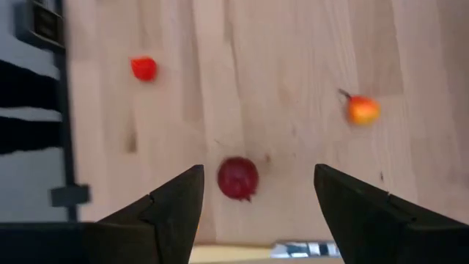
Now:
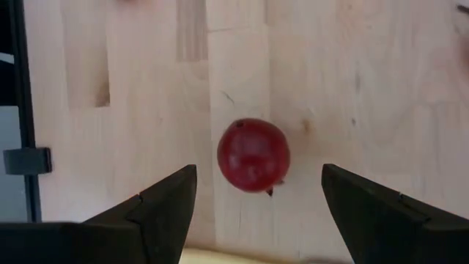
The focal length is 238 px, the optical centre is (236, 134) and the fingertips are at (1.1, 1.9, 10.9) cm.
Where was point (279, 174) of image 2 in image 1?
[253, 187]
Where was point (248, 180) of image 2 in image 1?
[235, 191]
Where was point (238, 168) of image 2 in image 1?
[229, 185]
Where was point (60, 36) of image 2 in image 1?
[99, 103]
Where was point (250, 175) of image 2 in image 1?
[236, 188]
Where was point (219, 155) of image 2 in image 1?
[218, 179]
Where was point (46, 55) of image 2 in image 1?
[88, 116]
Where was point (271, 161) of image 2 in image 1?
[248, 180]
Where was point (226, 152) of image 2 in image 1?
[222, 176]
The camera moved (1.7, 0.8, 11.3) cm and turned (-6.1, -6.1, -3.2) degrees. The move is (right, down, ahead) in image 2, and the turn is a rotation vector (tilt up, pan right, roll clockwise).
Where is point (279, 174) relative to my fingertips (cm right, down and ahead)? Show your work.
Same point in image 1: (253, 187)
Lens distortion: small, but the point shifts too little to triangulate reliably
Depth: about 14.2 cm
Right of the camera = (x - centre x) * depth / focal length = (279 - 236) * 14.2 / 238 = 2.6 cm
Down from the camera = (y - centre y) * depth / focal length = (174 - 134) * 14.2 / 238 = 2.4 cm
From the fingertips = (right, down, depth) - fingertips = (2.6, 2.4, 14.2) - (1.1, 1.9, 10.9) = (1.5, 0.5, 3.3) cm
Between the fingers? no
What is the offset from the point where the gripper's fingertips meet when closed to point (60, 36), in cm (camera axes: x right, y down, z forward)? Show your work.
Same point in image 1: (99, 103)
Lens distortion: small
With the camera's turn undone = (99, 103) rotated by (6.1, 6.1, 3.2) degrees = (131, 72)
Disparity in x = 131 - 60 = 71 px
Pixels from centre = 131 - 236 = -105 px
Depth = (focal length * move right - pixels from centre * move ahead) / disparity = (238 * 1.7 - (-105) * 11.3) / 71 = (404.6 - (-1186.5)) / 71 = 1591.1 / 71 = 22.4 cm
Right of the camera: about -16.8 cm
Down from the camera: about -9.4 cm
From the fingertips = (right, down, depth) - fingertips = (-16.8, -9.4, 22.4) - (1.1, 1.9, 10.9) = (-17.9, -11.3, 11.5) cm
Between the fingers? no
